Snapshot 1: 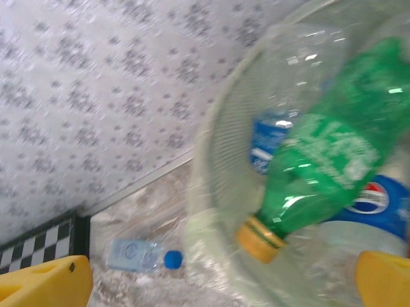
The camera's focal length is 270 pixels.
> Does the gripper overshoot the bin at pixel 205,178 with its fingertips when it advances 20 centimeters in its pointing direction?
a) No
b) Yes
b) Yes
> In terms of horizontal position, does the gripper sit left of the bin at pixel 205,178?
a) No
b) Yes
a) No
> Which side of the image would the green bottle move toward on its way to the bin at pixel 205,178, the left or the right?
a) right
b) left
b) left
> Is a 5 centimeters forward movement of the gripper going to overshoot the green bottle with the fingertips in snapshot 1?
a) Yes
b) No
b) No
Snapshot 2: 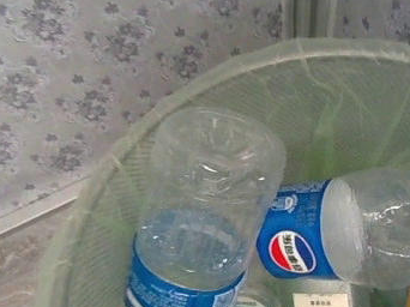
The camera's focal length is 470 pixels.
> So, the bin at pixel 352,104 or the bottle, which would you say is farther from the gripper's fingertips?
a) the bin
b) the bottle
a) the bin
